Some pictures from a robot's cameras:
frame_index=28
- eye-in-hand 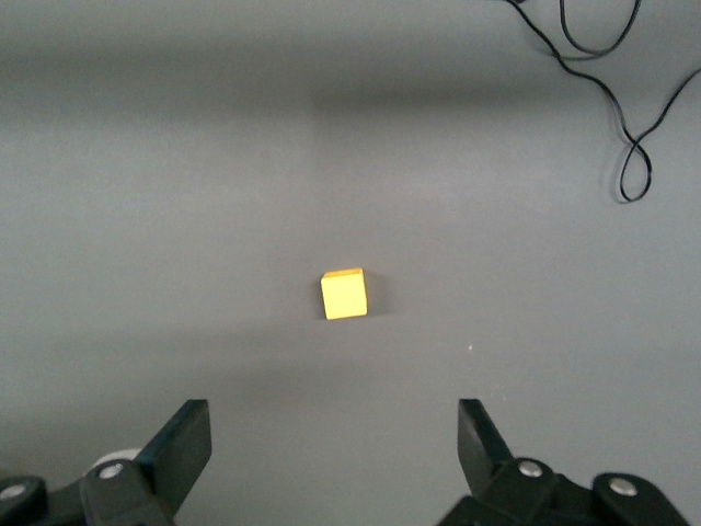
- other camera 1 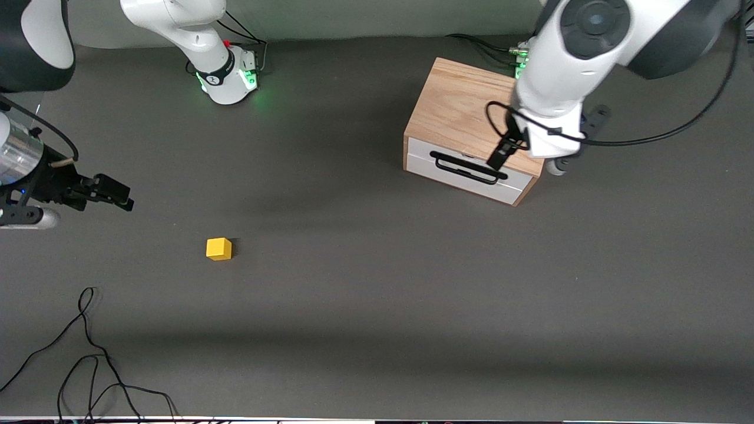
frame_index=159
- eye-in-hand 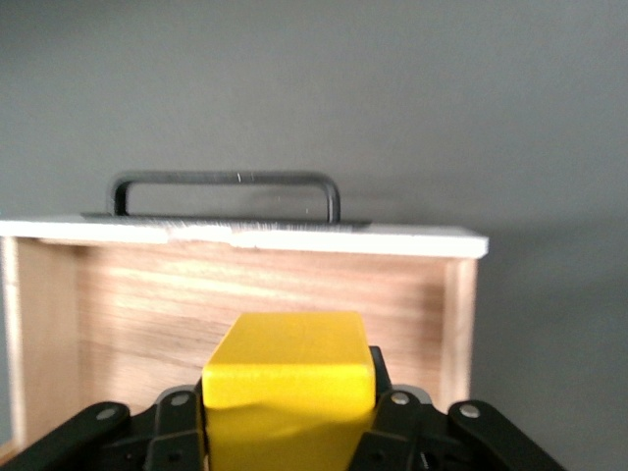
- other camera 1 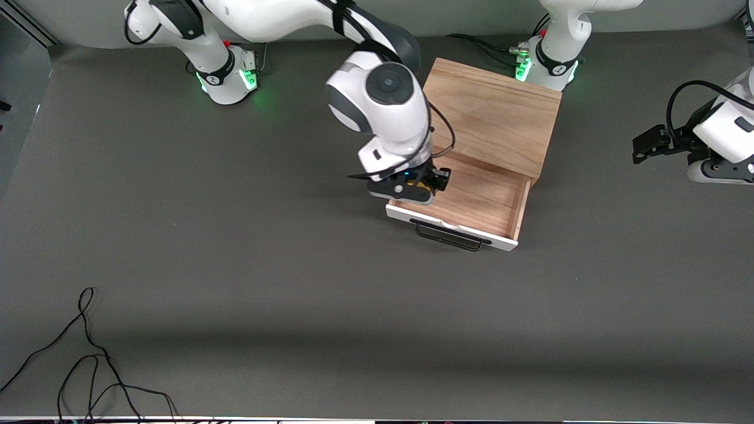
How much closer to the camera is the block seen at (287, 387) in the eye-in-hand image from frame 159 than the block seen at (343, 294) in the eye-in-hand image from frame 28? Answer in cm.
40.6

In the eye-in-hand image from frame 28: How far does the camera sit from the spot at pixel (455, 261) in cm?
55.4

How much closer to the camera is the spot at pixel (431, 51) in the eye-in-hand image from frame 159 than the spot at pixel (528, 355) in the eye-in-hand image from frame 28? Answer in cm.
22.9

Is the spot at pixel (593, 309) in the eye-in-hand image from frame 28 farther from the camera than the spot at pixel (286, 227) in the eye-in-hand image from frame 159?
yes

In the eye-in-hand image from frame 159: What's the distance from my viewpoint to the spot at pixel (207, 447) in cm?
11.4

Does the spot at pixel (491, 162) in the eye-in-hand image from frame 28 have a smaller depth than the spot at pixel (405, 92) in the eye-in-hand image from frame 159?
no

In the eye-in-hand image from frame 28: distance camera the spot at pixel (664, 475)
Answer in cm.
58.6

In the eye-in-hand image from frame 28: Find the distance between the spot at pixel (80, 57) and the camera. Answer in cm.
53.4

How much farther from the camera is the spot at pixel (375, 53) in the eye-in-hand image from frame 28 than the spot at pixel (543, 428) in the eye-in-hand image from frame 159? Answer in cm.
14.2

